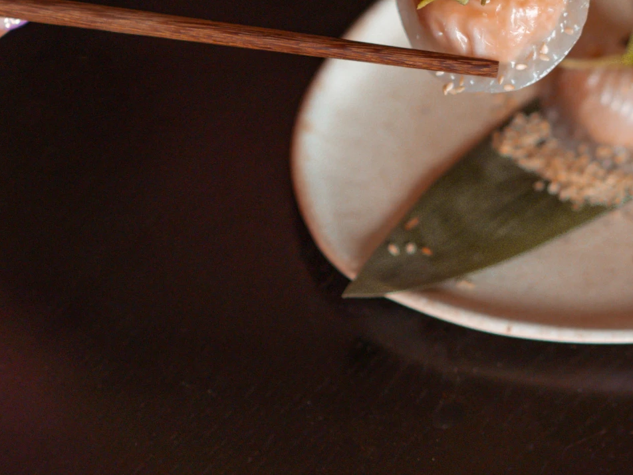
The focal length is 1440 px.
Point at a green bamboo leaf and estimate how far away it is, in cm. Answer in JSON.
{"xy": [520, 199], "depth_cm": 43.0}
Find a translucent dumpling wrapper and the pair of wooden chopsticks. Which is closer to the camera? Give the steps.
Translucent dumpling wrapper: at (506, 16), depth ≈ 37.9 cm
Pair of wooden chopsticks: at (94, 16), depth ≈ 33.9 cm
Comparison: 33.9 < 37.9
Closer: pair of wooden chopsticks
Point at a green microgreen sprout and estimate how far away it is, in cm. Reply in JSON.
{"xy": [627, 58], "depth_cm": 44.2}
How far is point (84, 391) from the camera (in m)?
0.386
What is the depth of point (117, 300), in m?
0.405
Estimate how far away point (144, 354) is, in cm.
39.3
